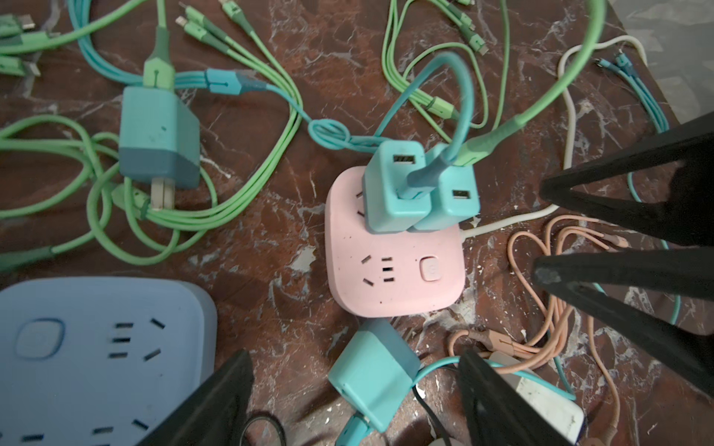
Query: Taking 7 cm as the threshold, is the pink socket at 394,278 beyond it from the camera? Return a boolean.
Result: True
Query: distance between the spot at pixel 594,304 and the pink socket at 394,278?
Result: They're about 9.7 cm apart.
Query: How far from the camera would you say the blue socket at 96,348 is?
Result: 11.9 cm or so.
Query: So which is further, the loose teal adapter at 371,371 or the spot at pixel 228,245?
Result: The spot at pixel 228,245, it's more distant.
Query: What's the camera's distance to the spot at pixel 594,304?
Result: Somewhere near 11.0 cm.
Query: Estimate depth: the spot at pixel 113,330.
Result: It's about 12.2 cm away.
Query: Say whether the spot at pixel 492,413 is located less than 4 cm from the camera that shot this. Return a boolean.
Result: False
Query: Which is nearer to the camera, would you say: the spot at pixel 645,34 or the spot at pixel 445,287?
Result: Going with the spot at pixel 445,287.
